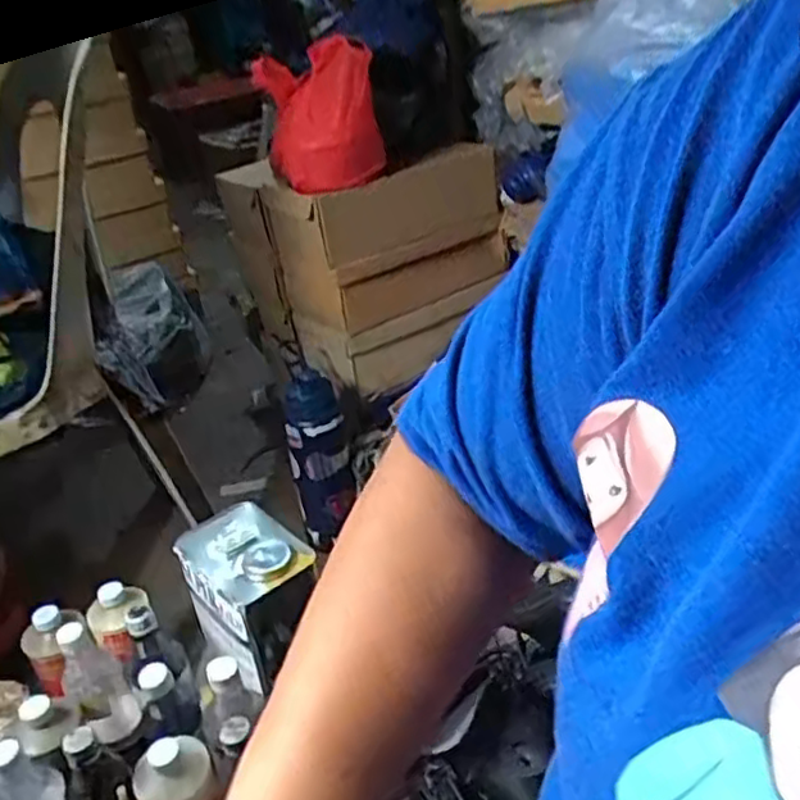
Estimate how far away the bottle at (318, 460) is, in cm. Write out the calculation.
Edge pixels: (300, 370), (329, 548)
Physical span ~ 27.0 cm
Span in pixels = sqrt((329 - 300)**2 + (548 - 370)**2) = 180 px
Focal length ~ 770 px
Depth = focal length * physical span / span in pixels = 770 * 27.0 / 180 = 115.5 cm
